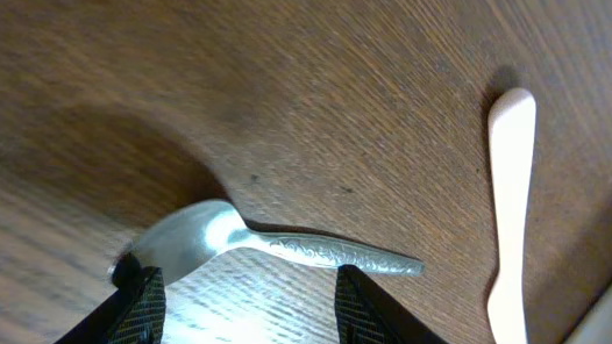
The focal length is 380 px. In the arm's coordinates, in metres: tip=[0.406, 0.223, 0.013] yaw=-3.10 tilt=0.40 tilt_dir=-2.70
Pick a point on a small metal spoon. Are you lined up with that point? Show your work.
Small metal spoon: at (206, 230)
Going straight down, the gripper lands at: (222, 241)
Offset right in the picture: about -0.006 m
Offset up in the picture: about 0.005 m
Picture right, in the arm's axes = (cos(yaw), sin(yaw)) = (cos(-3.10), sin(-3.10)) = (-0.999, -0.042)
Picture up, in the arm's axes = (-sin(yaw), cos(yaw)) = (0.042, -0.999)
Move = offset right * picture right + offset up * picture up = -0.006 * (-0.999, -0.042) + 0.005 * (0.042, -0.999) = (0.006, -0.005) m
Target = tip + move = (0.406, 0.223) + (0.006, -0.005) = (0.412, 0.218) m
Length of the move = sqrt(0.006^2 + (-0.005)^2) = 0.008 m
Lined up (within 0.02 m)? 0.008 < 0.02, so yes
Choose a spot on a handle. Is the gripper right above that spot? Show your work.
Handle: at (314, 250)
Going straight down, the gripper lands at: (222, 241)
Offset right in the picture: about 0.034 m
Offset up in the picture: about -0.011 m
Picture right, in the arm's axes = (cos(yaw), sin(yaw)) = (cos(-3.10), sin(-3.10)) = (-0.999, -0.042)
Picture up, in the arm's axes = (-sin(yaw), cos(yaw)) = (0.042, -0.999)
Move = offset right * picture right + offset up * picture up = 0.034 * (-0.999, -0.042) + (-0.011) * (0.042, -0.999) = (-0.034, 0.010) m
Target = tip + move = (0.406, 0.223) + (-0.034, 0.010) = (0.372, 0.233) m
Length of the move = sqrt((-0.034)^2 + 0.010^2) = 0.035 m
Lined up (within 0.02 m)? 0.035 >= 0.02, so no
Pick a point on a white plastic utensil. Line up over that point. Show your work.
White plastic utensil: at (513, 109)
Going straight down, the gripper lands at: (222, 241)
Offset right in the picture: about 0.115 m
Offset up in the picture: about 0.034 m
Picture right, in the arm's axes = (cos(yaw), sin(yaw)) = (cos(-3.10), sin(-3.10)) = (-0.999, -0.042)
Picture up, in the arm's axes = (-sin(yaw), cos(yaw)) = (0.042, -0.999)
Move = offset right * picture right + offset up * picture up = 0.115 * (-0.999, -0.042) + 0.034 * (0.042, -0.999) = (-0.113, -0.039) m
Target = tip + move = (0.406, 0.223) + (-0.113, -0.039) = (0.293, 0.184) m
Length of the move = sqrt((-0.113)^2 + (-0.039)^2) = 0.120 m
Lined up before moving (within 0.02 m)? 0.120 >= 0.02, so no
